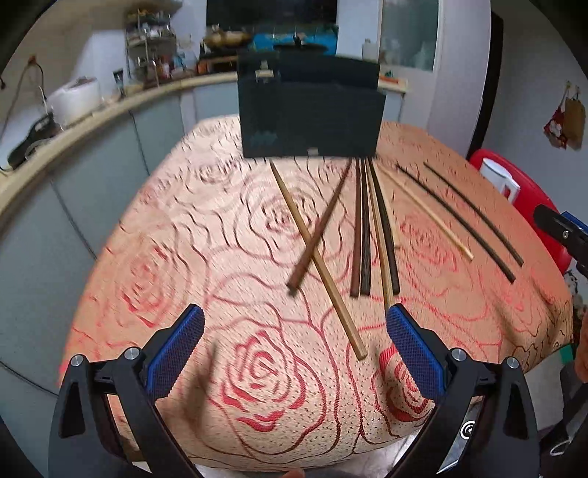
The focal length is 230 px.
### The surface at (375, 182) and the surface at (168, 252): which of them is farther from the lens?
the surface at (375, 182)

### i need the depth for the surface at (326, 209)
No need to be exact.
231 mm

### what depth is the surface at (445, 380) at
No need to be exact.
54 mm

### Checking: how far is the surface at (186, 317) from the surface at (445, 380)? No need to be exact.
110 mm

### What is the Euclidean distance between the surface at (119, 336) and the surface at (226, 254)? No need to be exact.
116 mm

